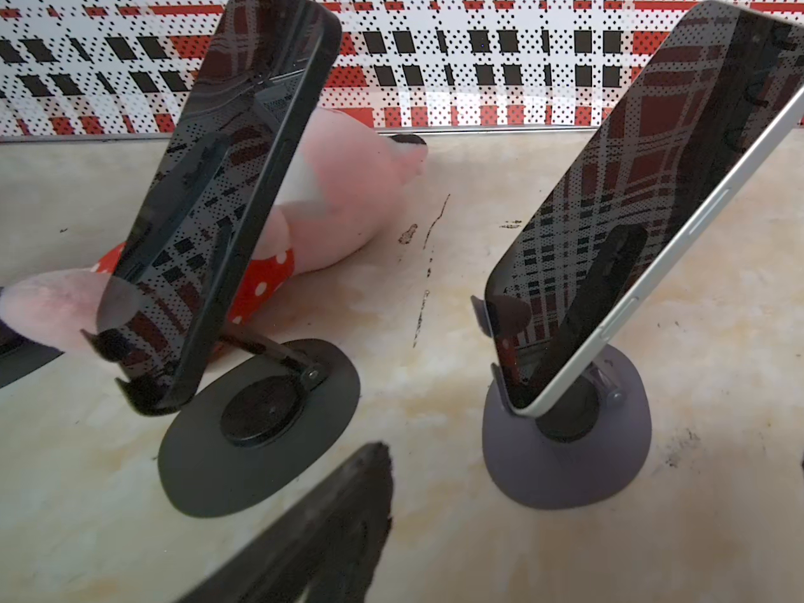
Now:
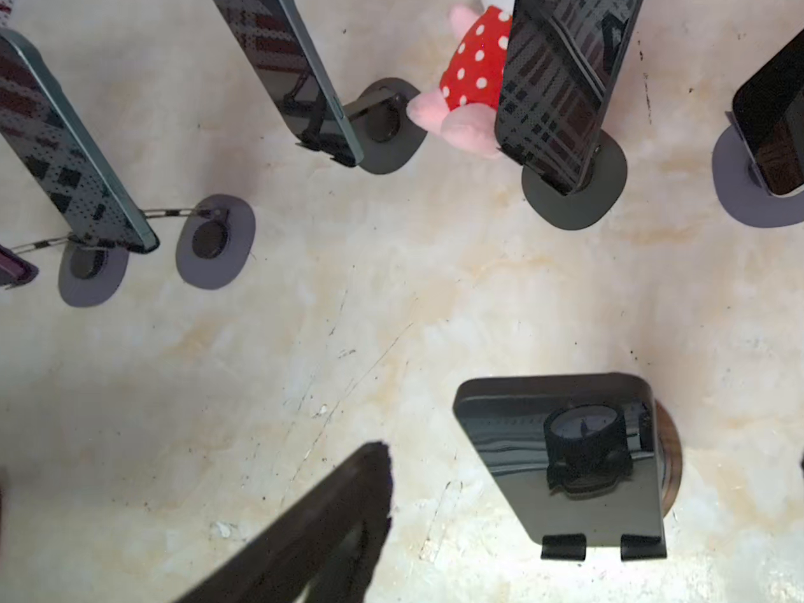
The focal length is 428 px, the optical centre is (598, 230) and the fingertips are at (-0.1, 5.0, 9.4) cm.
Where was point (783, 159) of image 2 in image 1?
[541, 351]
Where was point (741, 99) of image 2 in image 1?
[496, 276]
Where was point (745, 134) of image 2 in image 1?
[495, 321]
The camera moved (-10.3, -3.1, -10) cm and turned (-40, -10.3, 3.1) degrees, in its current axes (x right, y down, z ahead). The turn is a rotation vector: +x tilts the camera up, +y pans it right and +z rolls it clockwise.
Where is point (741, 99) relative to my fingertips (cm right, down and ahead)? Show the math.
In image 1: (496, 276)
Lens distortion: small
Without the rotation = (496, 276) rotated by (40, 10.3, -3.1) degrees = (560, -50)
Parallax in x = 560 - 741 = -181 px
Pixels from centre = 560 - 598 = -38 px
Depth = (focal length * move right - pixels from centre * move ahead) / parallax = (428 * (-10.3) - (-38) * (-10)) / (-181) = (-4408.4 - 380) / (-181) = -4788.4 / (-181) = 26.5 cm
Right of the camera ~ 8.9 cm
Down from the camera ~ -7.6 cm
Offset = (right, down, depth) - fingertips = (8.9, -7.6, 26.5) - (-0.1, 5.0, 9.4) = (9.0, -12.6, 17.1) cm
Would closing now pinch that exact spot? no
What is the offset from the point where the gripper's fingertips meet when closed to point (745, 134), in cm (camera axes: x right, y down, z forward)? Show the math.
In image 1: (495, 321)
Lens distortion: small
Without the rotation = (495, 321) rotated by (40, 10.3, -3.1) degrees = (567, 8)
Parallax in x = 567 - 745 = -178 px
Pixels from centre = 567 - 598 = -31 px
Depth = (focal length * move right - pixels from centre * move ahead) / parallax = (428 * (-10.3) - (-31) * (-10)) / (-178) = (-4408.4 - 310) / (-178) = -4718.4 / (-178) = 26.5 cm
Right of the camera ~ 9.1 cm
Down from the camera ~ -5.5 cm
Offset = (right, down, depth) - fingertips = (9.1, -5.5, 26.5) - (-0.1, 5.0, 9.4) = (9.2, -10.5, 17.1) cm
Would closing now pinch that exact spot? no
